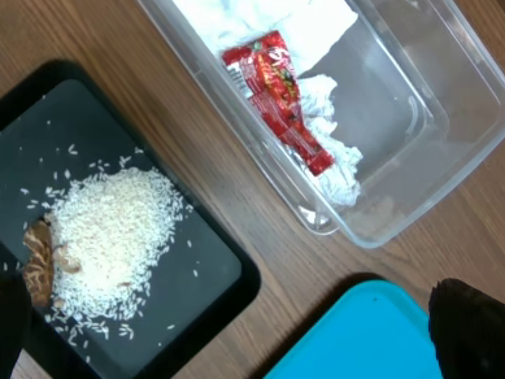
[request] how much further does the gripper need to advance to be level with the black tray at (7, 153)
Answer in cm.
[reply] 26 cm
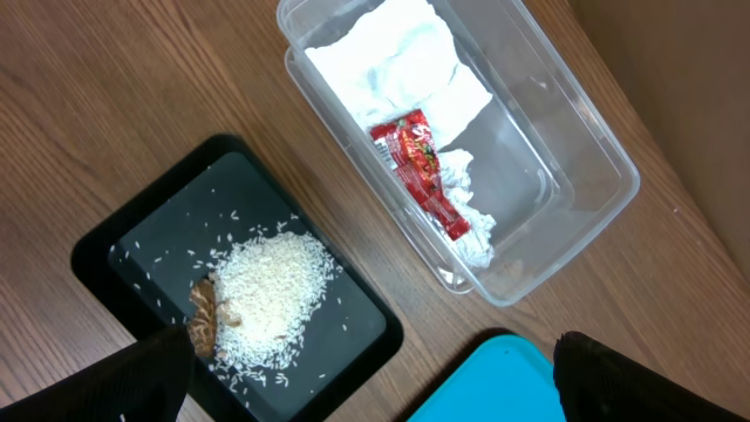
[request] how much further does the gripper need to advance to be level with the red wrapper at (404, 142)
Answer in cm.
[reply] 30 cm
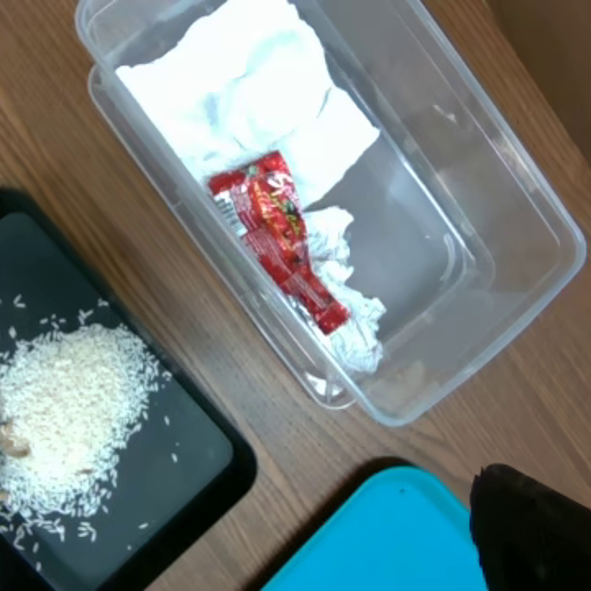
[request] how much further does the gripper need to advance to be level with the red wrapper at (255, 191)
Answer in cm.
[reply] 30 cm
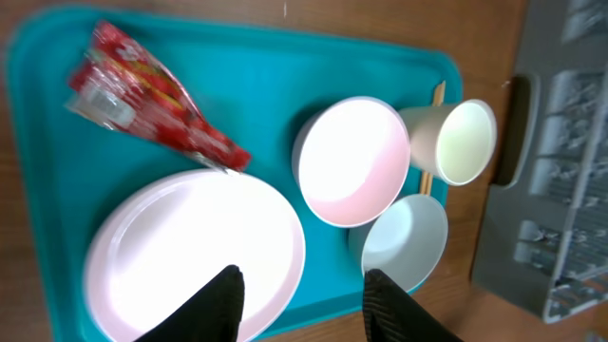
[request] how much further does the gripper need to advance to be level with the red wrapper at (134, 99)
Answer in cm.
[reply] 15 cm
